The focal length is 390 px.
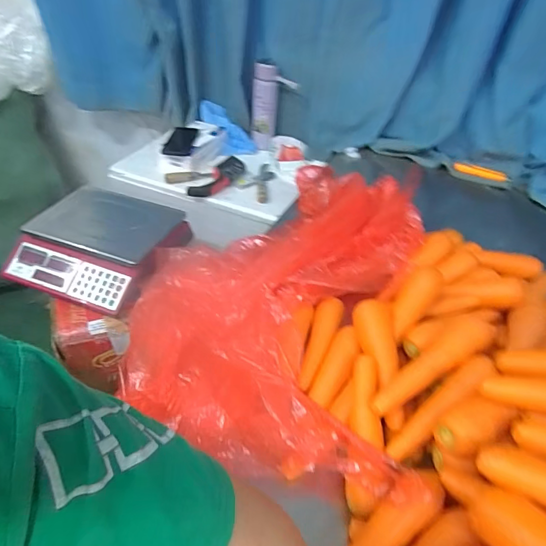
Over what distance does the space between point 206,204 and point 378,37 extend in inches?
24.60

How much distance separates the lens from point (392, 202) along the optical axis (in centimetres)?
76.8

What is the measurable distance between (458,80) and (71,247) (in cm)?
99.6

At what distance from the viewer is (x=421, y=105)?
1.07 metres

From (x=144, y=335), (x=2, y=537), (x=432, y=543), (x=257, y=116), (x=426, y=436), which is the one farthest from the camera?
(x=257, y=116)

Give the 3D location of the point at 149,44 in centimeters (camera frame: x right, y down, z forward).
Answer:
(-40.8, -73.8, 135.6)

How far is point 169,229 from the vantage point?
2.919 feet

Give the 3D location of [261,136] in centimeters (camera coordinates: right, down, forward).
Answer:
(-3.8, -41.1, 125.2)

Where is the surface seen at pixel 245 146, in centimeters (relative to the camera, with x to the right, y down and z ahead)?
(-8.7, -38.6, 126.0)

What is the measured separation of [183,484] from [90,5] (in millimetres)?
1654

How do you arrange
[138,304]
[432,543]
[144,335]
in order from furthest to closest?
1. [138,304]
2. [144,335]
3. [432,543]

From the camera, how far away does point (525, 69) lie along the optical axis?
3.065 ft

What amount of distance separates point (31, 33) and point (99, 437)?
1.70 m

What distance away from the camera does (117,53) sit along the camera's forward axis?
144.5cm

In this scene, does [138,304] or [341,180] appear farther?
[341,180]

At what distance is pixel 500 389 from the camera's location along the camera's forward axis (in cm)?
39.6

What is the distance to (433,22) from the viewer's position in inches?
40.58

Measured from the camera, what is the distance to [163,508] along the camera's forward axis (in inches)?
7.41

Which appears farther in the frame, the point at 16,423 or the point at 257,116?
the point at 257,116

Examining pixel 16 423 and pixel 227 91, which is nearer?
pixel 16 423

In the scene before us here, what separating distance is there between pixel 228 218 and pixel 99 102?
2.607 feet

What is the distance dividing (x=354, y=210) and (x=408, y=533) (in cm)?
49.8

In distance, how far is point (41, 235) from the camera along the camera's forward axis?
0.84 m
